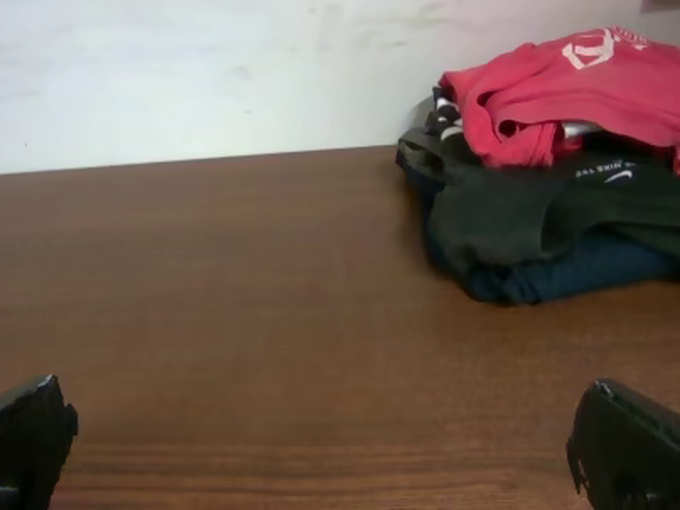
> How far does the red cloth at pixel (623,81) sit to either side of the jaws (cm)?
21.0 right
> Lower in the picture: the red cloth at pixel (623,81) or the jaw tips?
the jaw tips
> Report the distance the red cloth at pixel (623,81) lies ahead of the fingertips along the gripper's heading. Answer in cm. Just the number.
31.2
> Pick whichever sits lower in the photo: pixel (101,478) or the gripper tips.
pixel (101,478)
